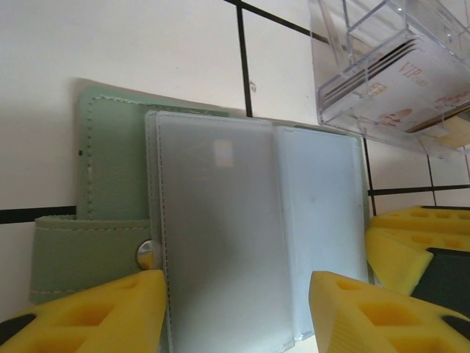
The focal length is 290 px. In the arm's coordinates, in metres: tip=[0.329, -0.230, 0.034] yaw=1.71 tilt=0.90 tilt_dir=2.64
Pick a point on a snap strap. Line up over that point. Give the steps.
Snap strap: at (88, 250)
Going straight down, the gripper lands at: (214, 279)
Error right in the image ≈ -0.041 m
Error up in the image ≈ 0.011 m
Image right, in the arm's axes = (cos(yaw), sin(yaw)) = (cos(1.71), sin(1.71)) = (-0.139, 0.990)
Image up, in the arm's axes = (-sin(yaw), cos(yaw)) = (-0.990, -0.139)
Move = error right × image right + error up × image up = -0.041 × (-0.139, 0.990) + 0.011 × (-0.990, -0.139) = (-0.005, -0.042) m
New position = tip + move = (0.329, -0.230) + (-0.005, -0.042) = (0.324, -0.272) m
Distance to move = √((-0.005)² + (-0.042)²) = 0.042 m
Lined up to begin with (within 0.02 m)? 0.042 ≥ 0.02, so no
